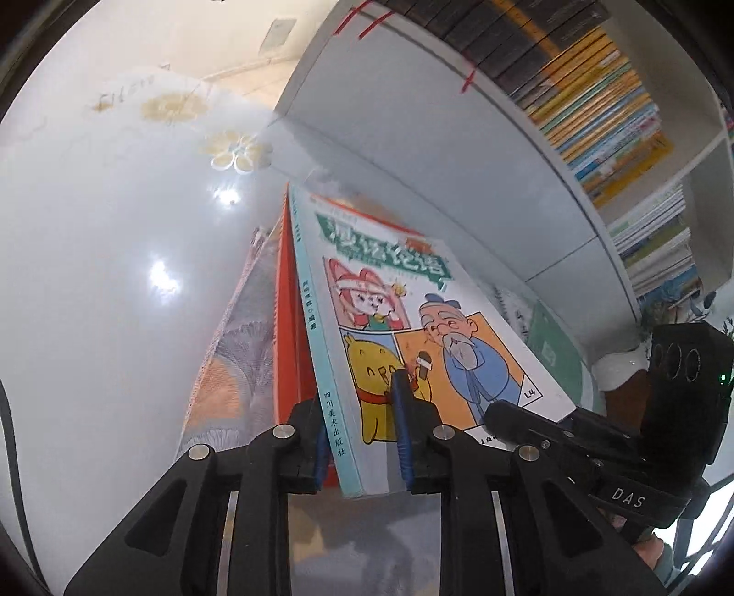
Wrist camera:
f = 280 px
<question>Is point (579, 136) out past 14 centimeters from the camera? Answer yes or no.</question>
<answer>Yes.</answer>
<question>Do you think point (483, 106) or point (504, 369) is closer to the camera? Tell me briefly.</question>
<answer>Point (504, 369), I think.</answer>
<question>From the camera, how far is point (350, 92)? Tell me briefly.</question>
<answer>Somewhere near 27.0 centimeters.</answer>
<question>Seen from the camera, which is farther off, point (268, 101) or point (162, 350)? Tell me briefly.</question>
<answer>Point (268, 101), by depth.</answer>
